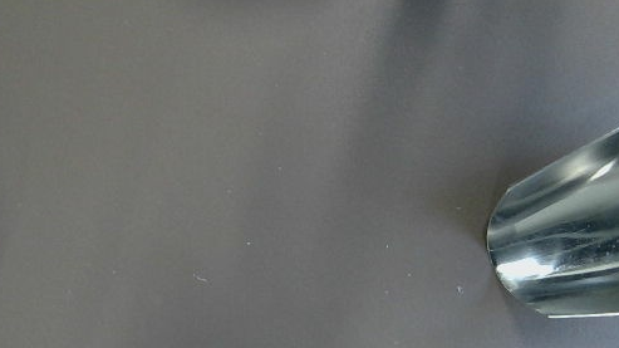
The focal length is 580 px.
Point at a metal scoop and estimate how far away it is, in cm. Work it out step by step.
Pixel: (598, 234)
Edge pixels: (595, 141), (601, 314)
Apparent span = √((601 − 595)² + (314 − 141)²) = 173 px
Real span ≈ 8.8 cm
Distance = focal length × real span ÷ apparent span = 580 × 8.8 ÷ 173 = 29.5 cm
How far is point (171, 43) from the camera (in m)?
0.332
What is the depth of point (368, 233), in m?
0.318
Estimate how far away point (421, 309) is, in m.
0.313
